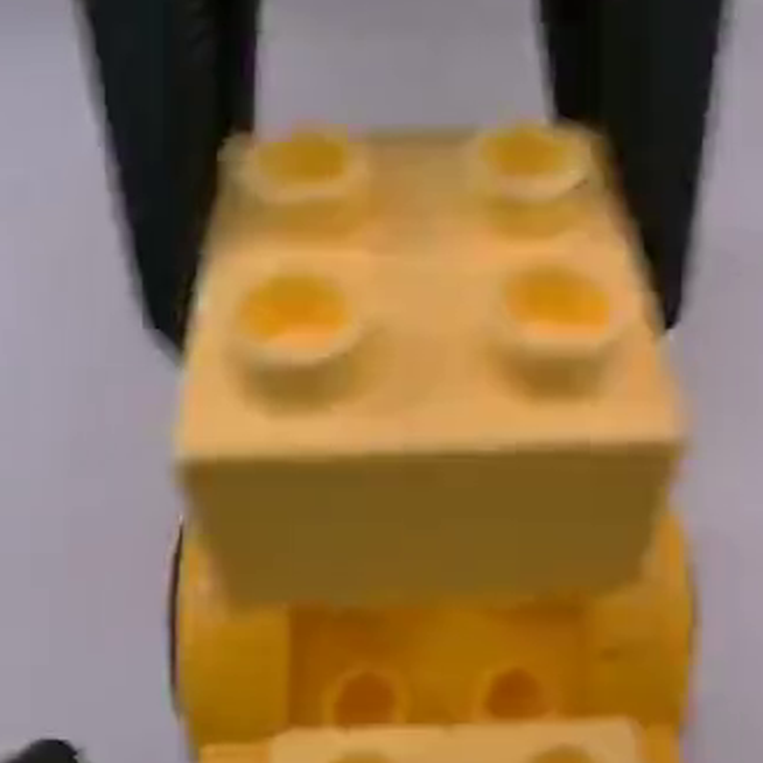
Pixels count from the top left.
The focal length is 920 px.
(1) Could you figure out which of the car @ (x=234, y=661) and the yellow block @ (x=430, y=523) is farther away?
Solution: I think the car.
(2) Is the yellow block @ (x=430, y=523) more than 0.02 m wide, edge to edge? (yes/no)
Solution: Yes
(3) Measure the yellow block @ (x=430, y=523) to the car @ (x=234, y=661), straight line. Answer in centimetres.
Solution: About 3 cm, straight-line.
